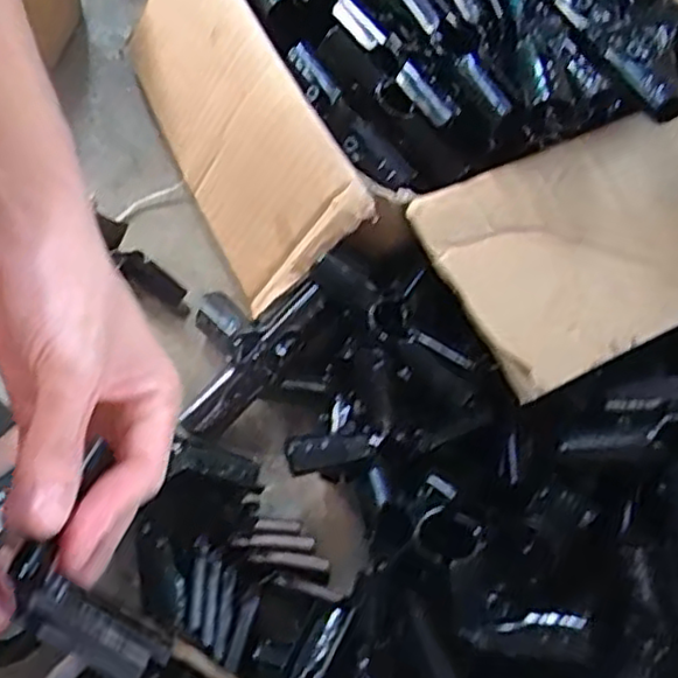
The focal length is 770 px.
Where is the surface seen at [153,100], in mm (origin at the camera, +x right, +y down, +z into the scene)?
(-159, -203, 628)

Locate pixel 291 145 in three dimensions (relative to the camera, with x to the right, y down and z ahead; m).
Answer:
(-0.033, -0.132, 0.508)

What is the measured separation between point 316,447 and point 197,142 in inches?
10.58

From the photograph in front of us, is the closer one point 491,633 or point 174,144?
point 491,633

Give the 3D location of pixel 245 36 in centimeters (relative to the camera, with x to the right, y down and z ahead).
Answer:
(-6.8, -22.1, 53.8)

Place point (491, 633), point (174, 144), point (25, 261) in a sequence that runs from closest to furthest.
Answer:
point (25, 261) < point (491, 633) < point (174, 144)

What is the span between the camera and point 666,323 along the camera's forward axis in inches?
18.84

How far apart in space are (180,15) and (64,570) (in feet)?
1.54

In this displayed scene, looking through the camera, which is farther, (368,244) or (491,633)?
(368,244)

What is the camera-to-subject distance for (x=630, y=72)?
1.570ft

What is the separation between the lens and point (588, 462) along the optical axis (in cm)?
46.5

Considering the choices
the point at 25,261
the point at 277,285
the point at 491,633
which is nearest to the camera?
the point at 25,261

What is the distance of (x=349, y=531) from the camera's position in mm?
528

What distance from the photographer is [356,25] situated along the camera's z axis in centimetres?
51.1

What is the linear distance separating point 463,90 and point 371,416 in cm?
20.8

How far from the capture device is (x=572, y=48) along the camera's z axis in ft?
1.60

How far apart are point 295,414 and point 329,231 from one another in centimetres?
13.3

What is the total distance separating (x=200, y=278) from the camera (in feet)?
1.88

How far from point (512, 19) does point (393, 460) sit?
28.7 cm

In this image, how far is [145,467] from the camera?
308mm

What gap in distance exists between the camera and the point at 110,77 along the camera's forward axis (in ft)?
2.17

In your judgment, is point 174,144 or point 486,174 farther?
point 174,144

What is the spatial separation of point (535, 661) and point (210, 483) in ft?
0.64
